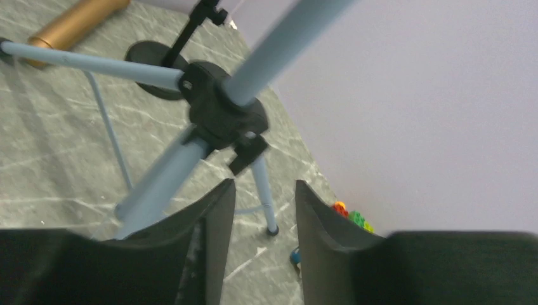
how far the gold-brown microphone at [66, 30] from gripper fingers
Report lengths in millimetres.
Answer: Approximately 375mm.
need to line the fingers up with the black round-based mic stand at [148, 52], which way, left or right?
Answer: It's left for the black round-based mic stand at [148, 52].
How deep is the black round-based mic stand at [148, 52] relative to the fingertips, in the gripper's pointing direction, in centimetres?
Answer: 32.5cm.
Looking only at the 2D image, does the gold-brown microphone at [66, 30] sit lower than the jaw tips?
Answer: No.
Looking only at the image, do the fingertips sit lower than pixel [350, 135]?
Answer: Yes.
